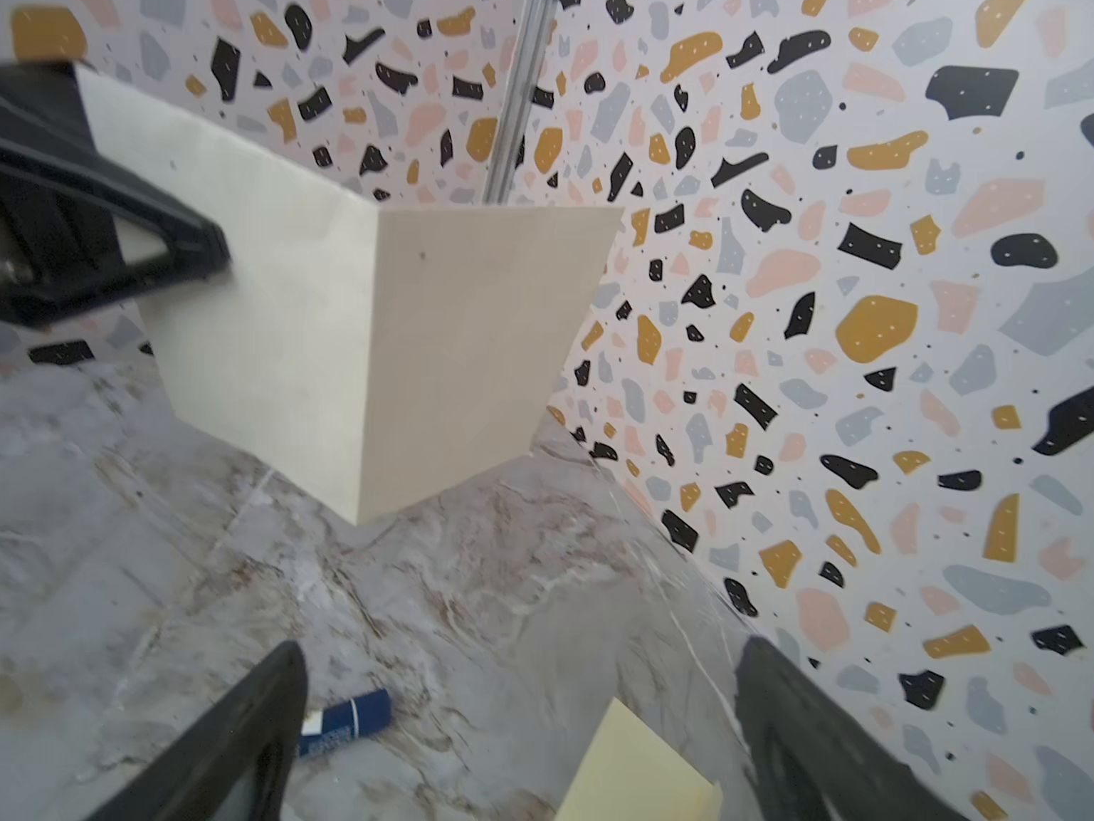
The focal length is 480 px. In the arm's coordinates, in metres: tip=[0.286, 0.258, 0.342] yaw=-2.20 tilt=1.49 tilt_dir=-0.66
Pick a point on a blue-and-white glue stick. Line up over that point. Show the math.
Blue-and-white glue stick: pixel (356, 718)
Spot straight below the gripper: below the image
Offset right in the image: about -0.029 m
Offset up in the image: about 0.128 m
Image right, in the arm's axes = (cos(yaw), sin(yaw)) = (cos(-2.20), sin(-2.20)) = (-0.589, -0.808)
Image up, in the arm's axes = (-sin(yaw), cos(yaw)) = (0.808, -0.589)
Move = offset right * image right + offset up * image up = -0.029 * (-0.589, -0.808) + 0.128 * (0.808, -0.589) = (0.121, -0.052) m
Goal = tip + move = (0.286, 0.258) + (0.121, -0.052) = (0.407, 0.206) m
Distance to move = sqrt(0.121^2 + (-0.052)^2) = 0.132 m
Already lined up (within 0.02 m)? 0.132 >= 0.02, so no
